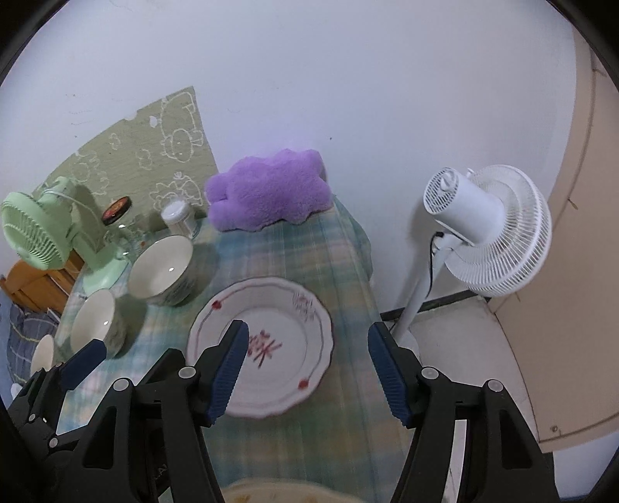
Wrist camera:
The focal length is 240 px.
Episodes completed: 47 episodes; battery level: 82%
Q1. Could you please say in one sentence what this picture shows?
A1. The picture shows black robotic grippers above a cloth-covered table with white dishes and a purple fluffy object, with a fan on either side.

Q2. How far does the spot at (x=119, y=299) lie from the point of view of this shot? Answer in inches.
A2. 14.0 inches

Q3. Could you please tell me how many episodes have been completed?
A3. 47 episodes have been completed.

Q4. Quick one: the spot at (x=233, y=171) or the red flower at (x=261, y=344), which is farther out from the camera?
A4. the spot at (x=233, y=171)

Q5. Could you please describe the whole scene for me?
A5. A table covered with a plaid cloth holds a white plate with a red floral design, several white cups or bowls, a glass jar and a fluffy purple object. A green fan stands on the left and a white fan stands on the right, in front of a pale wall. Black gripper parts reach into the view from the bottom.

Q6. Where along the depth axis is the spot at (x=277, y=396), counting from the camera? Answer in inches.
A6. 8.8 inches

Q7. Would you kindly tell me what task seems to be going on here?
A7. It isn't clear which task is under way, but the open grippers are positioned over a table set with dishes.

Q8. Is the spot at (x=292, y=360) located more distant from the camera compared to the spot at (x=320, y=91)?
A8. no

